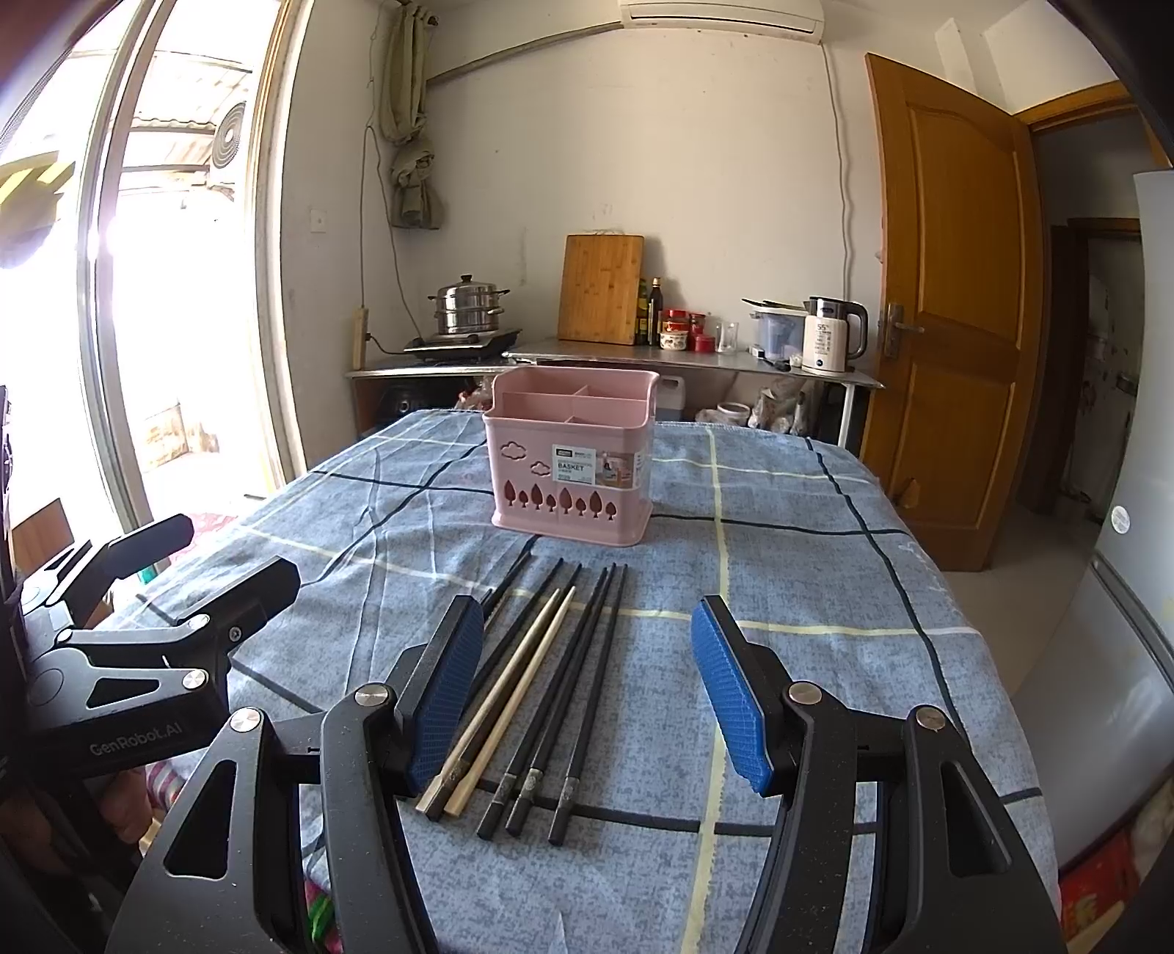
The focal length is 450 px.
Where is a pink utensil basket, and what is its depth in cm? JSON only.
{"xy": [569, 435], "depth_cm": 37.0}
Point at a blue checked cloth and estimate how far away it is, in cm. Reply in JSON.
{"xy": [760, 518], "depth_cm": 43.0}
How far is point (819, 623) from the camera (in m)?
0.283
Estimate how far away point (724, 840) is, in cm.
15.3
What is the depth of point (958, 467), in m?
1.239
